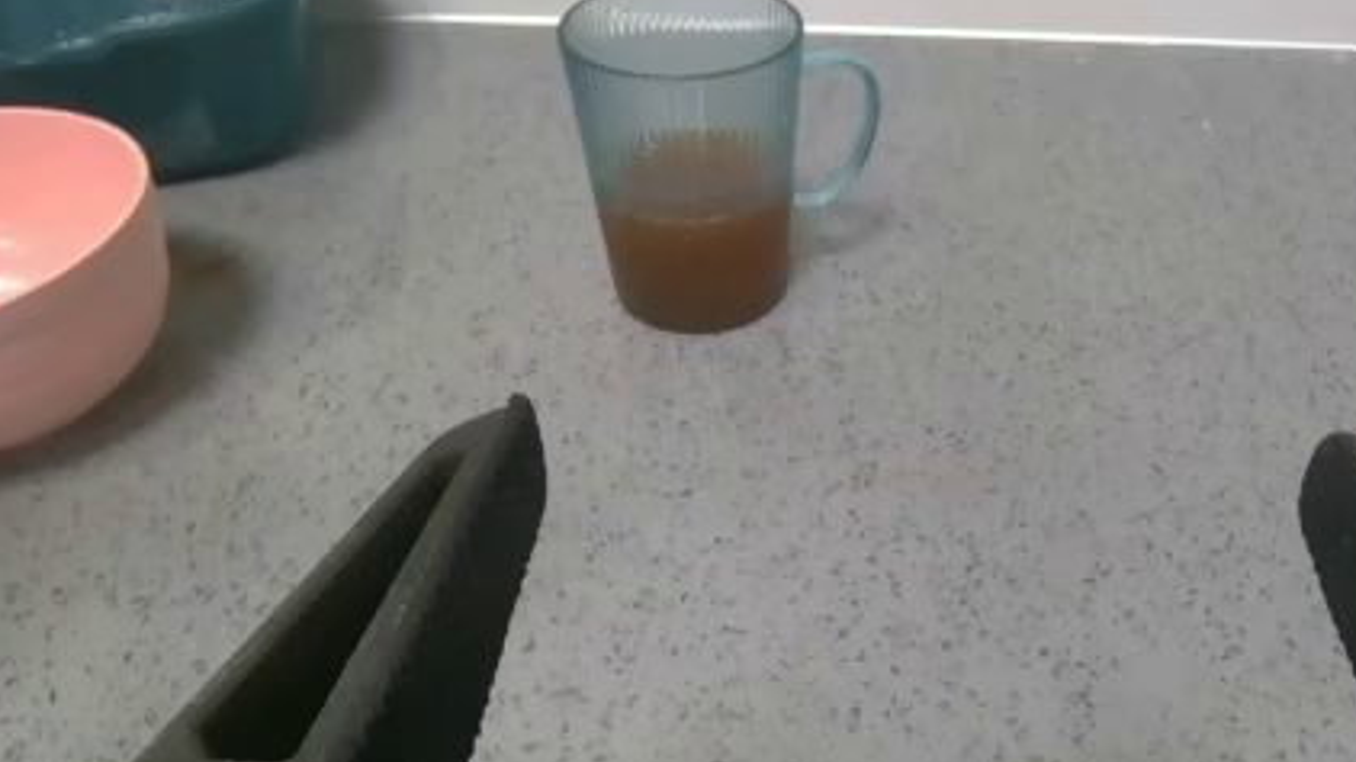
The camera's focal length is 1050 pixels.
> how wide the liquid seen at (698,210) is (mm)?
69 mm
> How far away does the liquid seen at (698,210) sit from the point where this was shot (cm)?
37.2 cm
